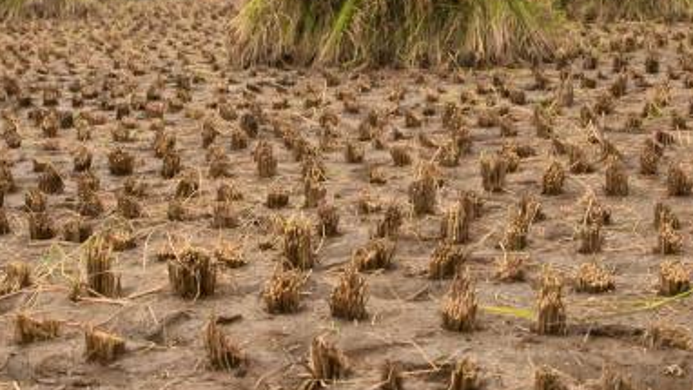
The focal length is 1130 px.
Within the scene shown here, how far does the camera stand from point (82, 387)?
3308 mm

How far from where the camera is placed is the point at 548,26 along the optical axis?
439 inches

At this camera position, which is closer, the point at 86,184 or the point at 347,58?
the point at 86,184

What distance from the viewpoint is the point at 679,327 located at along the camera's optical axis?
3.42 meters

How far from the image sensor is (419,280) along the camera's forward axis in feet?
13.5

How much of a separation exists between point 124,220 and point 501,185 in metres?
1.77

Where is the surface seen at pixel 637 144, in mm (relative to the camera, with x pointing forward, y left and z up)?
(6461, -1673, 291)

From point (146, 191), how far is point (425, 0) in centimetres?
534

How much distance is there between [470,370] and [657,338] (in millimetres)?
632

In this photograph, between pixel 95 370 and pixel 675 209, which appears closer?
pixel 95 370

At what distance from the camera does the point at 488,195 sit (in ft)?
17.6

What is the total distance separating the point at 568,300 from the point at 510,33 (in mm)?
6908

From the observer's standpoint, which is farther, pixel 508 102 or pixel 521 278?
pixel 508 102

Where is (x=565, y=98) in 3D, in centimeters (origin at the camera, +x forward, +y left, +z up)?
(805, -157, 69)

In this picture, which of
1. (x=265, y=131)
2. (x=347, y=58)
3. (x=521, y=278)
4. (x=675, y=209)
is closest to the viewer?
(x=521, y=278)

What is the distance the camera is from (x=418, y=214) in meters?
4.99

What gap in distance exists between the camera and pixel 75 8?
1906cm

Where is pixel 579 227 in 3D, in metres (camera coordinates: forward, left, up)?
(4.63, -0.96, -0.13)

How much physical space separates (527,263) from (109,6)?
18.0 meters

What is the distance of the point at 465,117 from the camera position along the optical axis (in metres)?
7.60

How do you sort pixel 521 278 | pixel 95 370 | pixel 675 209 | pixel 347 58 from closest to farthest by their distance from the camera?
pixel 95 370 < pixel 521 278 < pixel 675 209 < pixel 347 58

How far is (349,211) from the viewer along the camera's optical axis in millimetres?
5170

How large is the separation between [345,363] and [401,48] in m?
7.51
